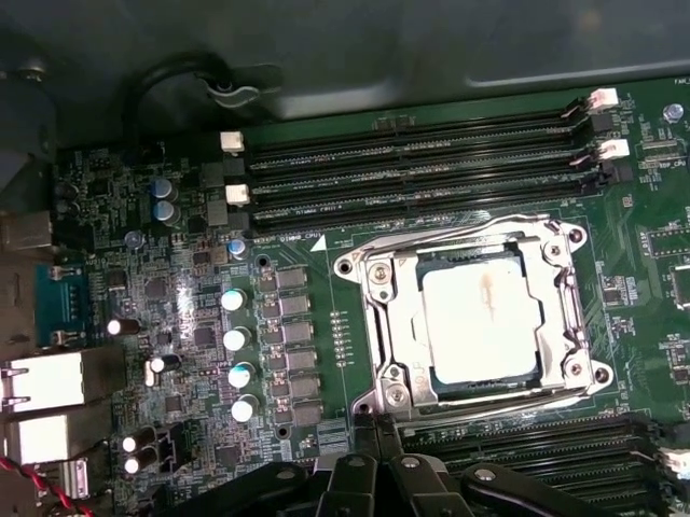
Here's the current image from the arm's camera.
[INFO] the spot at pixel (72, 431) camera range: 138 millimetres
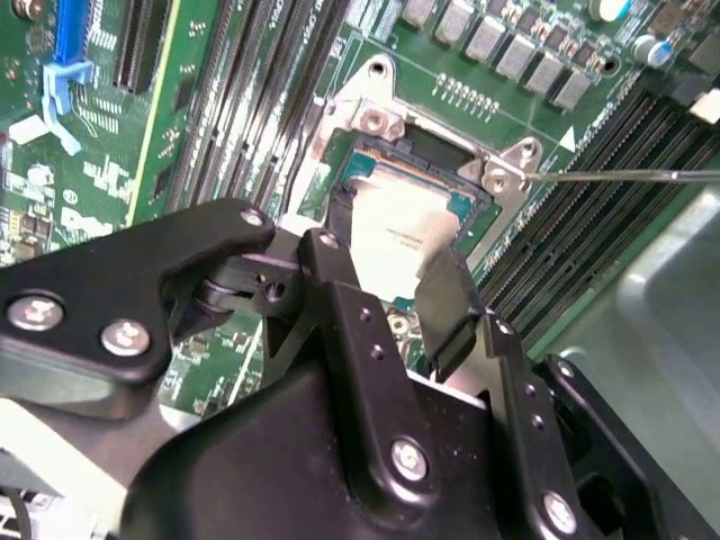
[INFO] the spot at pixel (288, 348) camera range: 101 millimetres
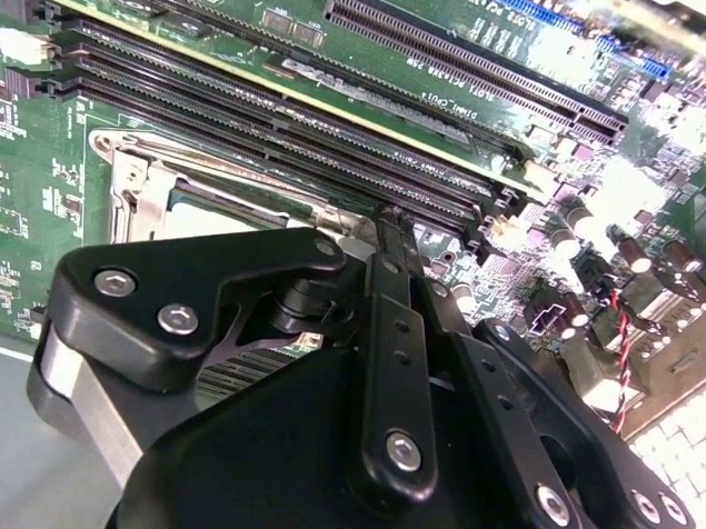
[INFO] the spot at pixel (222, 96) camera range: 132 millimetres
